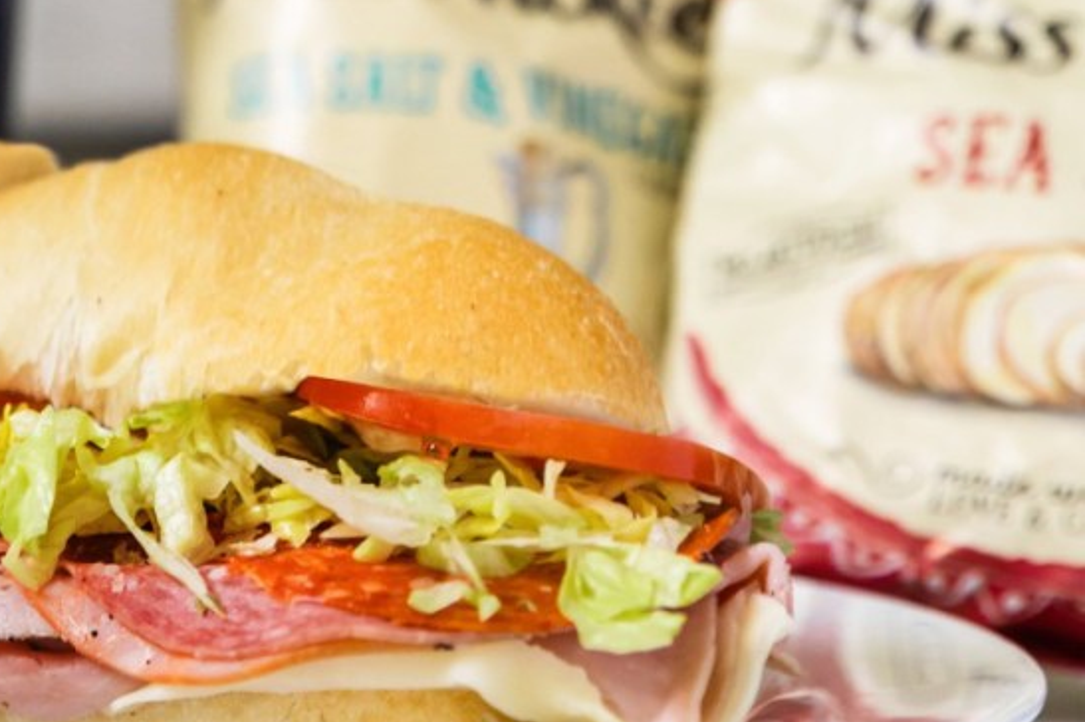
300 mm — is point 723,330 closer than that to the camera? Return a boolean. Answer: False
How far from the camera would you say the sandwich is? Roughly is fine. Answer: About 469 mm.
Judge whether the bread roll located at 66,340 lies more than 1200 mm away from the camera. Return a boolean. Answer: False
